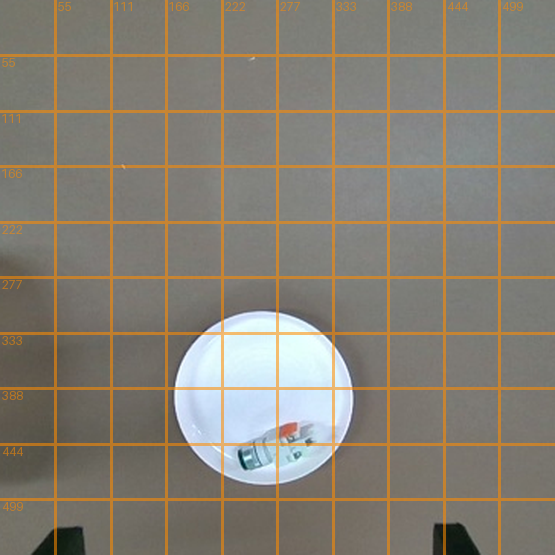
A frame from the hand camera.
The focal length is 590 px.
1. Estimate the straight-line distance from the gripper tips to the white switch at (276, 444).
Looks like 44.1 centimeters.
